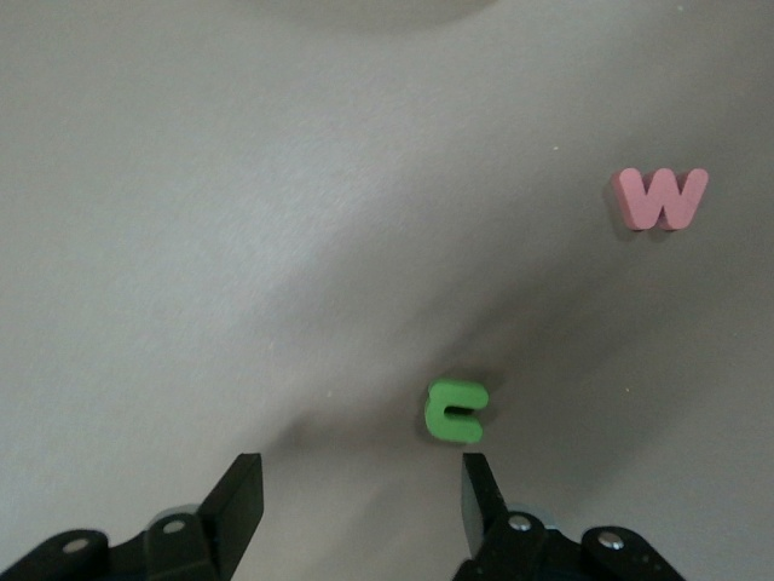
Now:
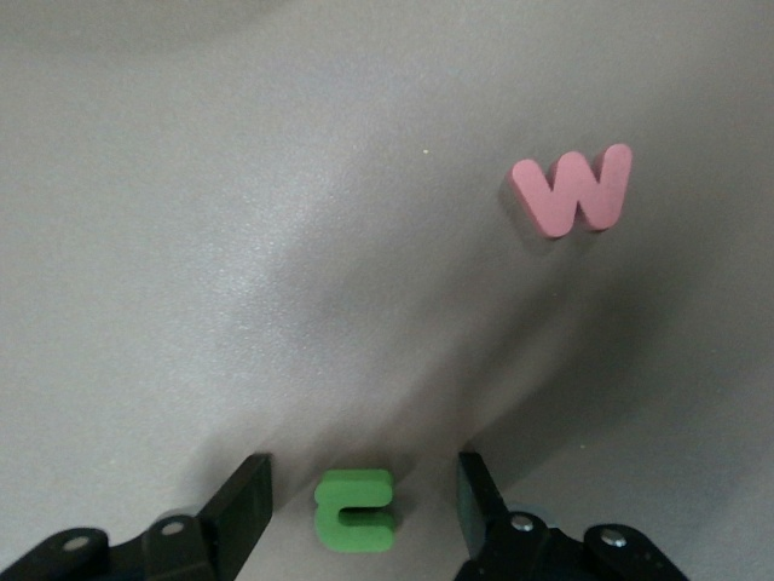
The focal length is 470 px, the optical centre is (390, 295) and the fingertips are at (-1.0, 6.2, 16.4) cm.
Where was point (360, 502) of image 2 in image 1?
[463, 403]
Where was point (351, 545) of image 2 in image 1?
[449, 434]
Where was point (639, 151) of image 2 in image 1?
[713, 176]
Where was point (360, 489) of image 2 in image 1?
[464, 393]
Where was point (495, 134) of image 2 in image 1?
[609, 144]
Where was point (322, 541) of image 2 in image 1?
[428, 428]
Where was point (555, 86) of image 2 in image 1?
[661, 115]
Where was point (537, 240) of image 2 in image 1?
[625, 229]
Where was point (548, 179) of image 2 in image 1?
[644, 185]
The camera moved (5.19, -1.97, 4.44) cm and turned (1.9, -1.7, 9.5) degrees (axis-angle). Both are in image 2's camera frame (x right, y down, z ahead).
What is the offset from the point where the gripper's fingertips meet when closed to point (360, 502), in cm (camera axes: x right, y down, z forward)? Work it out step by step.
Same point in image 1: (463, 403)
Lens distortion: small
Corrected for the turn = (463, 403) rotated by (-1.9, 1.7, -9.5) degrees = (496, 405)
Disparity in x = 496 - 360 = 136 px
Pixels from centre = 496 - 390 = 106 px
Depth = (focal length × move right - pixels from centre × move ahead) / disparity = (470 × 5.19 - 106 × 4.44) / 136 = (2439.3 - 470.64) / 136 = 1968.66 / 136 = 14.5 cm
Right of the camera = (x - centre x) × depth / focal length = (360 - 390) × 14.5 / 470 = -0.9 cm
Down from the camera = (y - centre y) × depth / focal length = (502 - 295) × 14.5 / 470 = 6.4 cm
Offset = (right, down, depth) - fingertips = (-0.9, 6.4, 14.5) - (-1.0, 6.2, 16.4) = (0.1, 0.2, -1.9) cm
Between the fingers? yes
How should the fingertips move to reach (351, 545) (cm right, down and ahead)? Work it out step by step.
Same point in image 1: (449, 434)
Lens distortion: small
Corrected for the turn = (449, 434) rotated by (-1.9, 1.7, -9.5) degrees = (488, 439)
Disparity in x = 488 - 351 = 137 px
Pixels from centre = 488 - 390 = 98 px
Depth = (focal length × move right - pixels from centre × move ahead) / disparity = (470 × 5.19 - 98 × 4.44) / 137 = (2439.3 - 435.12) / 137 = 2004.18 / 137 = 14.6 cm
Right of the camera = (x - centre x) × depth / focal length = (351 - 390) × 14.6 / 470 = -1.2 cm
Down from the camera = (y - centre y) × depth / focal length = (545 - 295) × 14.6 / 470 = 7.8 cm
Offset = (right, down, depth) - fingertips = (-1.2, 7.8, 14.6) - (-1.0, 6.2, 16.4) = (-0.2, 1.6, -1.8) cm
Between the fingers? maybe
